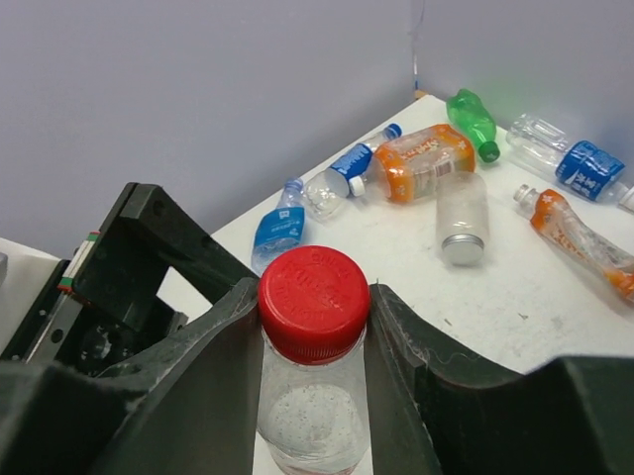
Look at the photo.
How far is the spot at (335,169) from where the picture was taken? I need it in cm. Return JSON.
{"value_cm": 70.6}

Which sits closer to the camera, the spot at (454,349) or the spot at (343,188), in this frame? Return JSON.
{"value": "spot at (454,349)"}

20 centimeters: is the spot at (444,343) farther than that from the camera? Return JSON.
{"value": false}

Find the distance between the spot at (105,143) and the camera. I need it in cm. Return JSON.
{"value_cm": 60.9}

